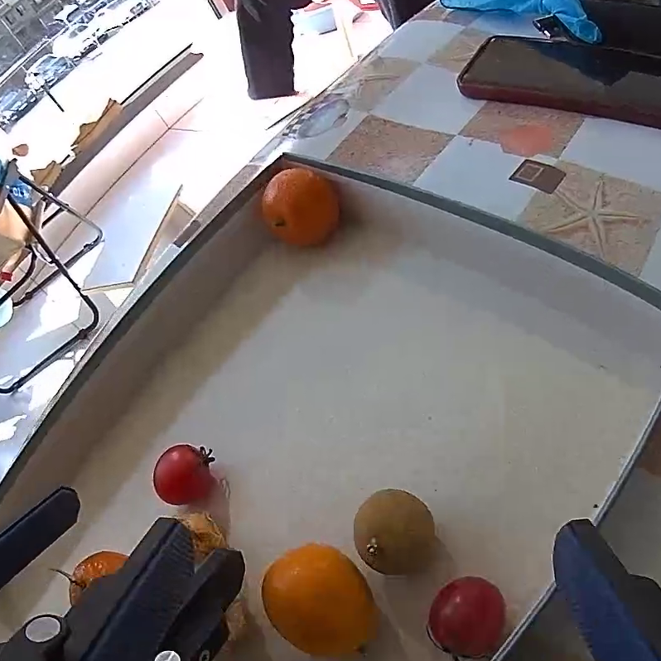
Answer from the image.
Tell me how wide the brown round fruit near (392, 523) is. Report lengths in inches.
1in.
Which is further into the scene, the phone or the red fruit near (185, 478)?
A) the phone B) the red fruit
A
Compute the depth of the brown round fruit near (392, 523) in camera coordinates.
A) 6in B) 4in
A
